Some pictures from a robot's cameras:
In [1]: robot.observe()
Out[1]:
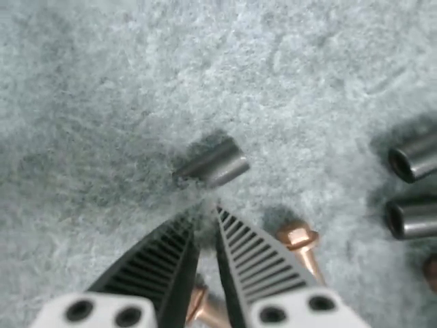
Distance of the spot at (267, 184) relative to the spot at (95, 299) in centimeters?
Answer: ~9.5 cm.
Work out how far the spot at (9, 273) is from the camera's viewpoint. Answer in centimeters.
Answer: ~15.9 cm.
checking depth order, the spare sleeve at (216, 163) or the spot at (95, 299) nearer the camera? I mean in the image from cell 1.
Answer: The spot at (95, 299).
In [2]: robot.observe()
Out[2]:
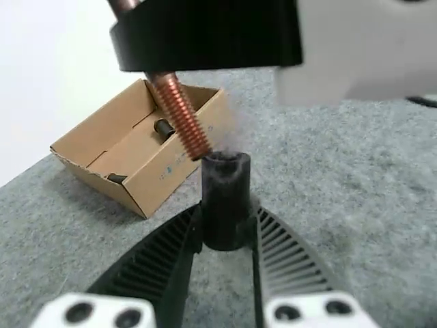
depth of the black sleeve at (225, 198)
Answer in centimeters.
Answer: ~11.2 cm.
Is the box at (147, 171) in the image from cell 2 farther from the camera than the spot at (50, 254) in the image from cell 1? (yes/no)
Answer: Yes.
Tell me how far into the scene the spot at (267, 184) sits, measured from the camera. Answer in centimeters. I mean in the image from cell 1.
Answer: ~15.0 cm.
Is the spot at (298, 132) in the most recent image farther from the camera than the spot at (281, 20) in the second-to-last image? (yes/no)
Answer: Yes.
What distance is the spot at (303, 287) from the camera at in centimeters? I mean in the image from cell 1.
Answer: ~8.2 cm.
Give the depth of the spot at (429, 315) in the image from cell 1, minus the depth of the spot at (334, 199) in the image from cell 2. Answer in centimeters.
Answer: -11.1 cm.
